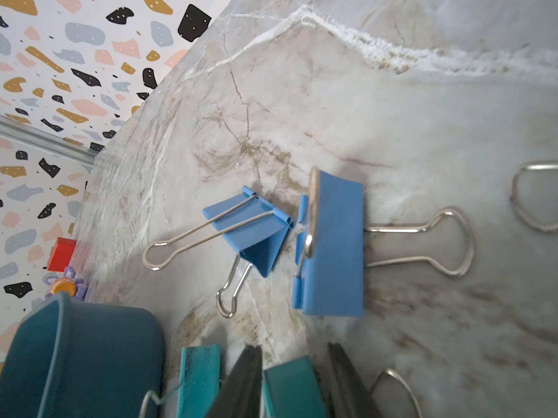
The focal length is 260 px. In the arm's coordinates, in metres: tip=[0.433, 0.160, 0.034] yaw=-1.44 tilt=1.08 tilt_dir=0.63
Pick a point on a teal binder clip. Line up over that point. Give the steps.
Teal binder clip: at (295, 416)
Going straight down, the gripper lands at: (314, 355)
Error right in the picture ~ -0.002 m
Error up in the picture ~ -0.018 m
Picture right, in the arm's axes = (cos(yaw), sin(yaw)) = (cos(-1.44), sin(-1.44)) = (0.130, -0.991)
Picture up, in the arm's axes = (-sin(yaw), cos(yaw)) = (0.991, 0.130)
Move = error right * picture right + error up * picture up = -0.002 * (0.130, -0.991) + (-0.018) * (0.991, 0.130) = (-0.018, 0.000) m
Goal = tip + move = (0.433, 0.160) + (-0.018, 0.000) = (0.415, 0.160) m
Distance to move = sqrt((-0.018)**2 + 0.000**2) = 0.018 m
Lined up to begin with (within 0.02 m)? 0.018 < 0.02, so yes
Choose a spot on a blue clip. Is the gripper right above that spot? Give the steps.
Blue clip: at (330, 271)
Going straight down, the gripper lands at: (314, 355)
Error right in the picture ~ 0.019 m
Error up in the picture ~ 0.027 m
Picture right, in the arm's axes = (cos(yaw), sin(yaw)) = (cos(-1.44), sin(-1.44)) = (0.130, -0.991)
Picture up, in the arm's axes = (-sin(yaw), cos(yaw)) = (0.991, 0.130)
Move = error right * picture right + error up * picture up = 0.019 * (0.130, -0.991) + 0.027 * (0.991, 0.130) = (0.029, -0.015) m
Goal = tip + move = (0.433, 0.160) + (0.029, -0.015) = (0.462, 0.145) m
Distance to move = sqrt(0.029**2 + (-0.015)**2) = 0.033 m
Lined up (within 0.02 m)? 0.033 >= 0.02, so no
